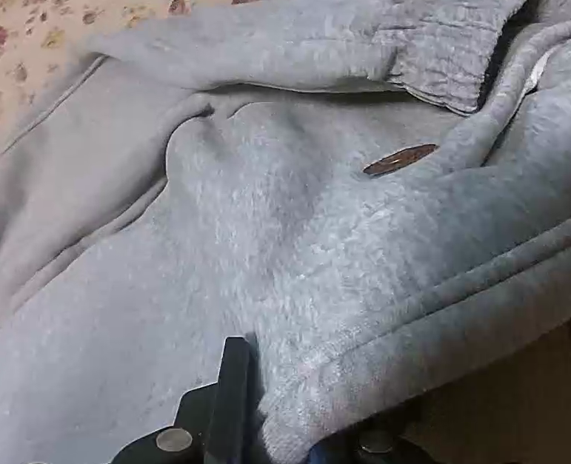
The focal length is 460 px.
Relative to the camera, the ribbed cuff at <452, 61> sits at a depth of 16.9 centimetres.
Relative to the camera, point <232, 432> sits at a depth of 7.8 centimetres.
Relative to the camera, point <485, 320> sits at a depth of 7.8 centimetres.
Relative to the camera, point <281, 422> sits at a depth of 8.1 centimetres.
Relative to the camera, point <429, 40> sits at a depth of 17.4 centimetres.
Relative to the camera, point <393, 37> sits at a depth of 17.9 centimetres.
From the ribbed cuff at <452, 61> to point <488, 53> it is 1.6 centimetres.
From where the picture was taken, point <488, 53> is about 16.0 centimetres away.
